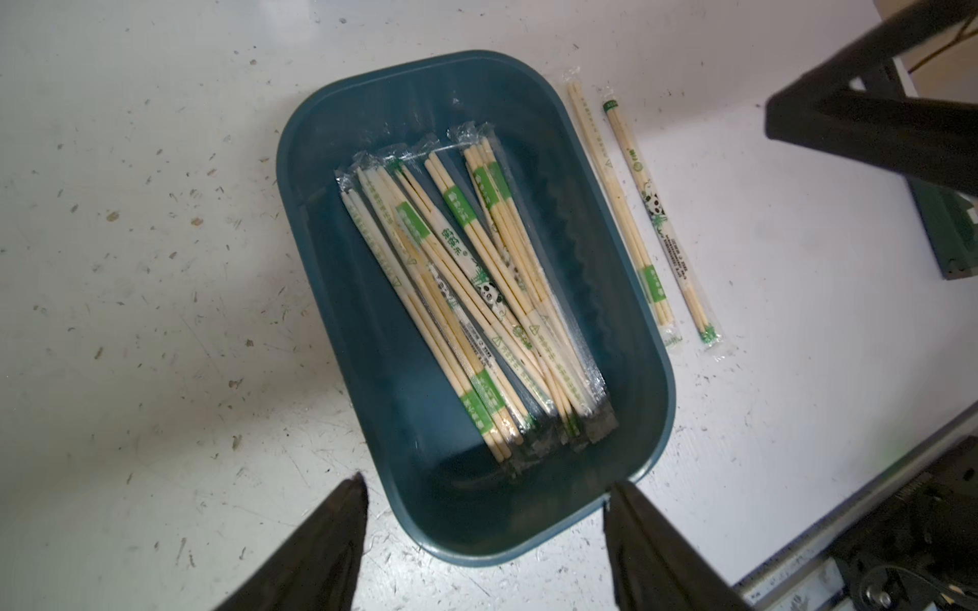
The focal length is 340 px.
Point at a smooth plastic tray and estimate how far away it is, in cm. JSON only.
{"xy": [473, 516], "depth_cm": 19.4}
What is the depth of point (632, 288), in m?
0.20
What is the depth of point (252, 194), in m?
0.23
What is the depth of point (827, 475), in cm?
28.0
